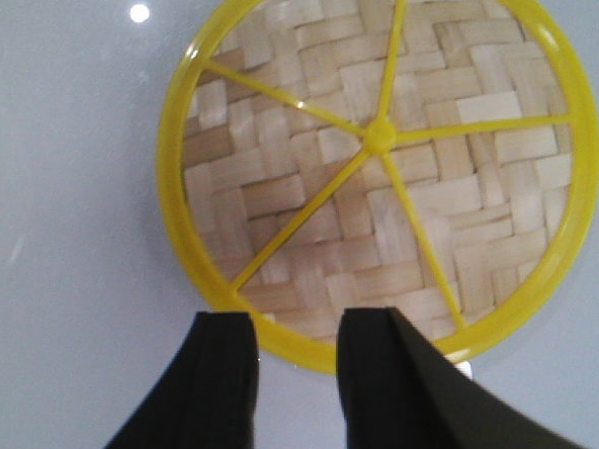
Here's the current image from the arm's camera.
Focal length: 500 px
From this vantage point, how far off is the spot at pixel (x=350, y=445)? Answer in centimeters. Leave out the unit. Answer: 8.6
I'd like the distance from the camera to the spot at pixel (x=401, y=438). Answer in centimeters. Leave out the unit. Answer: 7.9
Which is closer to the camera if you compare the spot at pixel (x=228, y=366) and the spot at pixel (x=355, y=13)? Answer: spot at pixel (x=228, y=366)
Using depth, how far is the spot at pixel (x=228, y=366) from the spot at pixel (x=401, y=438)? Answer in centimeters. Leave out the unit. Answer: 3.3
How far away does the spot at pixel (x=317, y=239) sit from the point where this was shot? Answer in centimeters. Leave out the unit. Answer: 23.6
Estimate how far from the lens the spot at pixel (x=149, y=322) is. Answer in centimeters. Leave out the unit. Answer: 26.8
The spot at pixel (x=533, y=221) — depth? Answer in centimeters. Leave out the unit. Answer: 24.1
